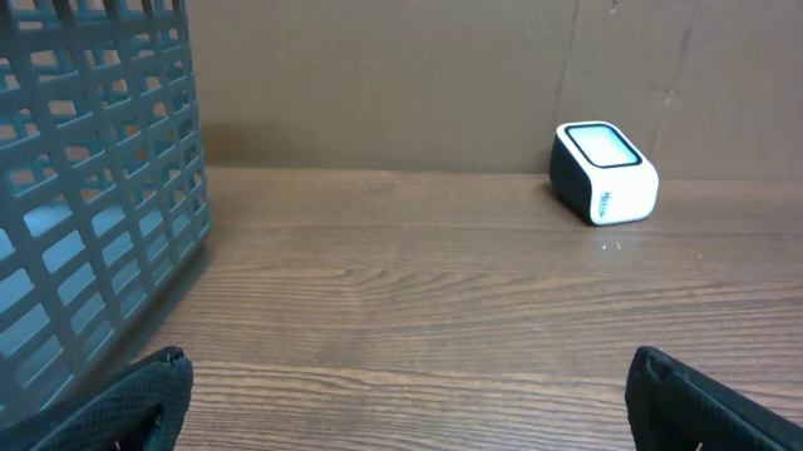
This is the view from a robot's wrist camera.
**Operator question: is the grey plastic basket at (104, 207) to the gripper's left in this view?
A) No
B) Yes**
B)

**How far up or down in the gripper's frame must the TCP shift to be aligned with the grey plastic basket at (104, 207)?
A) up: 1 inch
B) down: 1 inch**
B)

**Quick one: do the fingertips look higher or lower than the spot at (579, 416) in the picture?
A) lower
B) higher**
B)

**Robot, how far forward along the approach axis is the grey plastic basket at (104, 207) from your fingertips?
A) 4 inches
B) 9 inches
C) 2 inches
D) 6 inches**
D)

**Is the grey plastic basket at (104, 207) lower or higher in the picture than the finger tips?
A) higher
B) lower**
A)

